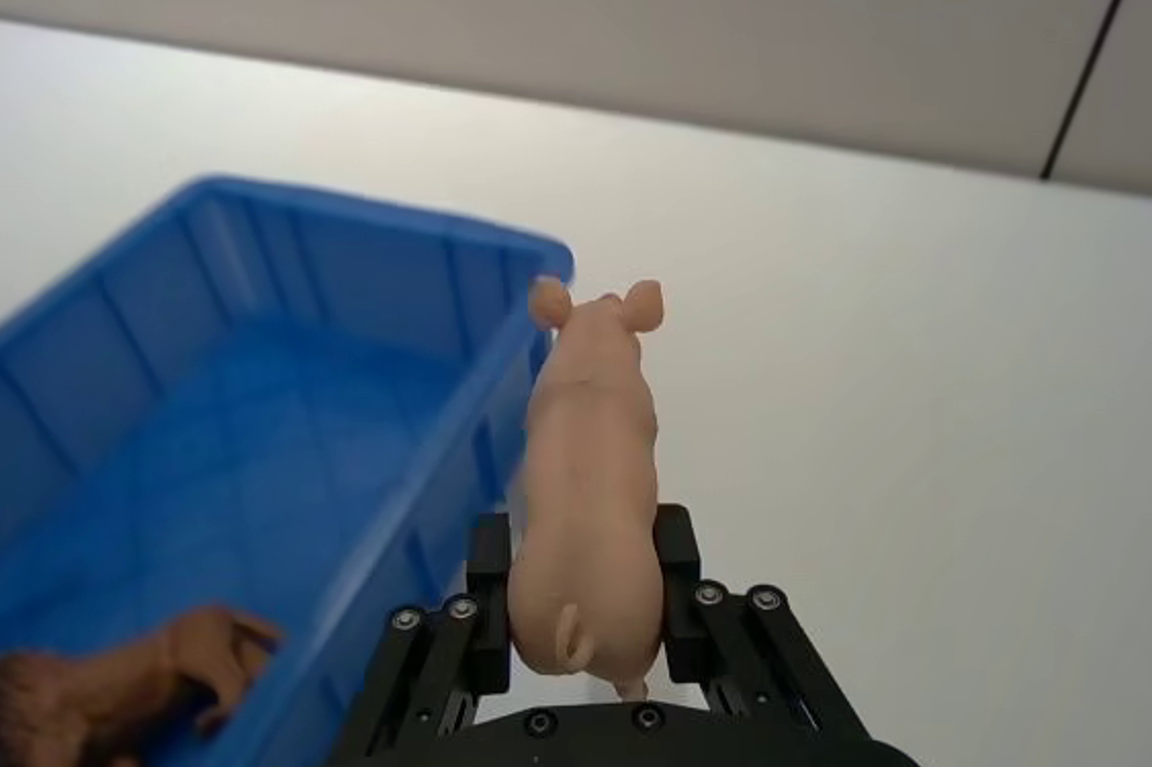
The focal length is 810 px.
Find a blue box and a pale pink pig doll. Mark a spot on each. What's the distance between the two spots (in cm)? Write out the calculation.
Blue box: pixel (258, 412), depth ~ 33.5 cm
Pale pink pig doll: pixel (586, 596), depth ~ 14.6 cm
Gap across the image ~ 13.0 cm
Depth gap = 33.5 - 14.6 = 18.9 cm
Straight-line distance = sqrt(gap across the image**2 + depth gap**2) = sqrt(13.0**2 + 18.9**2) = 22.9 cm
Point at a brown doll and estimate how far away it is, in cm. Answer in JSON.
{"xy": [43, 720], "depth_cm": 20.8}
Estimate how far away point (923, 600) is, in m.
0.265
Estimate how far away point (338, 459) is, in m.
0.316
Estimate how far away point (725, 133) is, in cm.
50.0
